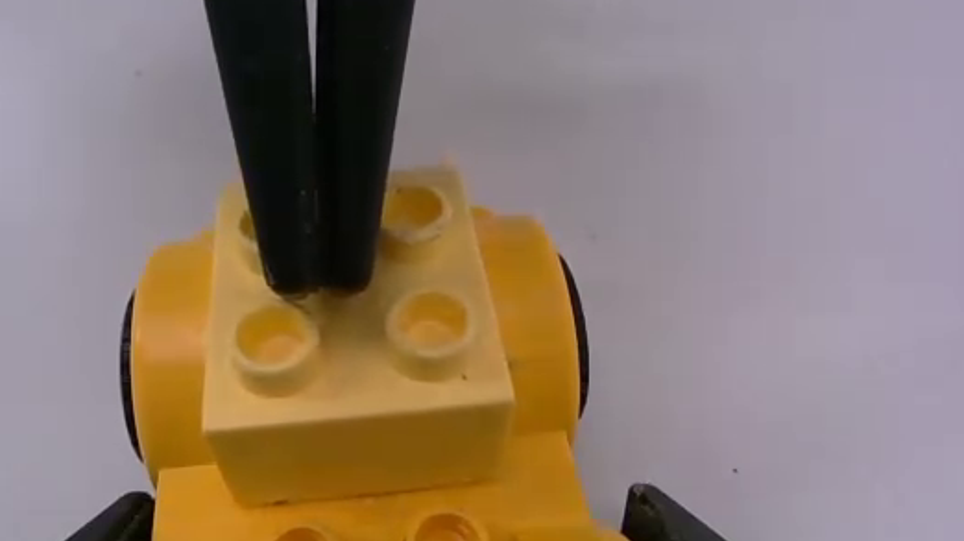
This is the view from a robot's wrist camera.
Which vertical line of a 3x3 composition grid lies farther from the black wheel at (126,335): left or right?
A) left B) right
Answer:
B
Rotate the picture so its right edge becomes the top. Is the black wheel now above or below the block at (375,390)?
A) above B) below
Answer:
B
